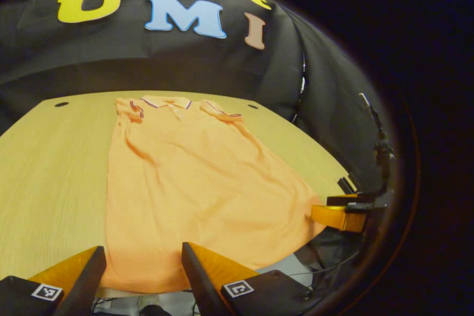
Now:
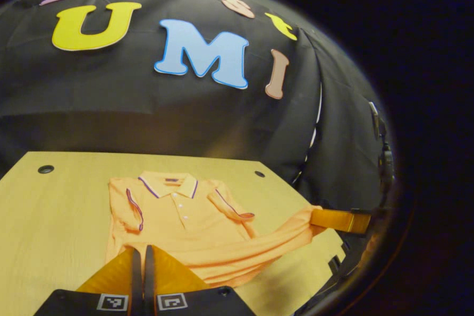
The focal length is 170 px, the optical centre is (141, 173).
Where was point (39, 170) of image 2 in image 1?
[54, 105]
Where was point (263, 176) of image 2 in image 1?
[256, 108]
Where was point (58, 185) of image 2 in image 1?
[71, 113]
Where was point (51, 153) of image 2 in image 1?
[64, 97]
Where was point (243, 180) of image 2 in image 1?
[234, 107]
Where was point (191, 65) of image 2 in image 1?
[175, 23]
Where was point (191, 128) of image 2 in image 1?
[183, 69]
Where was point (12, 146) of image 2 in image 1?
[27, 102]
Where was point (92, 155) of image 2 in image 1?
[100, 95]
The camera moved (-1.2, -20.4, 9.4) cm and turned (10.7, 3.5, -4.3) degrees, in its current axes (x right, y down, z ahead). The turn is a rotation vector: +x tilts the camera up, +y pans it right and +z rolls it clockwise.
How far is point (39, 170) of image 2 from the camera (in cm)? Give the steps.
Match in image 1: (54, 105)
Lens distortion: too large to triangulate
Depth ≈ 50.4 cm
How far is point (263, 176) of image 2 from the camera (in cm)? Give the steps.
Match in image 1: (256, 108)
Lens distortion: too large to triangulate
Depth ≈ 61.7 cm
